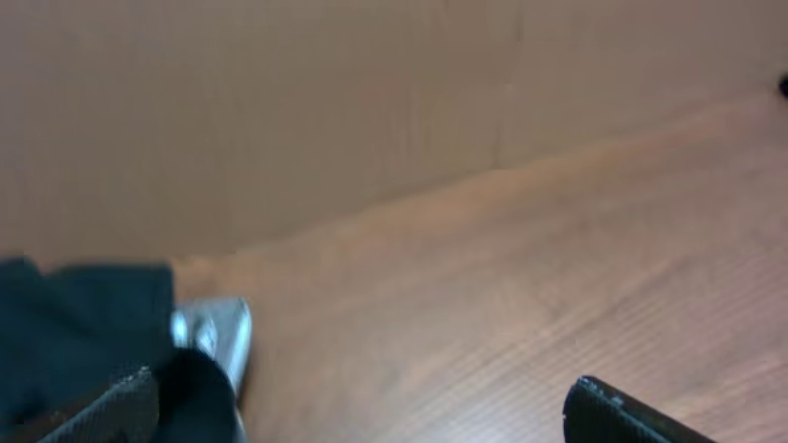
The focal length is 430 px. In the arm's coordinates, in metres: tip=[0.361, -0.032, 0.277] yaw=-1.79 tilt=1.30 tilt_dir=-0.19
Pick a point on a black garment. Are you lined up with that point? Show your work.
Black garment: at (47, 336)
Where the gripper would land, going straight down: below the picture
Error right in the picture ~ -0.235 m
Error up in the picture ~ 0.126 m
Picture right, in the arm's axes = (cos(yaw), sin(yaw)) = (cos(-1.79), sin(-1.79)) = (-0.217, -0.976)
Picture up, in the arm's axes = (-sin(yaw), cos(yaw)) = (0.976, -0.217)
Move = error right * picture right + error up * picture up = -0.235 * (-0.217, -0.976) + 0.126 * (0.976, -0.217) = (0.174, 0.202) m
Target = tip + move = (0.361, -0.032) + (0.174, 0.202) = (0.535, 0.170) m
Distance to move = sqrt(0.174**2 + 0.202**2) = 0.267 m
Lined up (within 0.02 m)? 0.267 >= 0.02, so no
